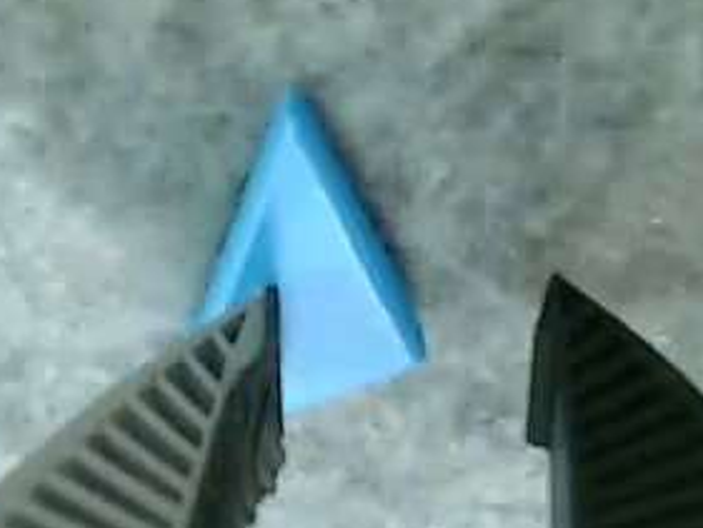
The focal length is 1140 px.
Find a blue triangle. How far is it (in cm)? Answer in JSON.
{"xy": [311, 261], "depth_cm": 11.3}
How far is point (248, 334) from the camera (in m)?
0.110
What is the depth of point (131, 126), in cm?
11.2
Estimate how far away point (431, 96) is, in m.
0.113
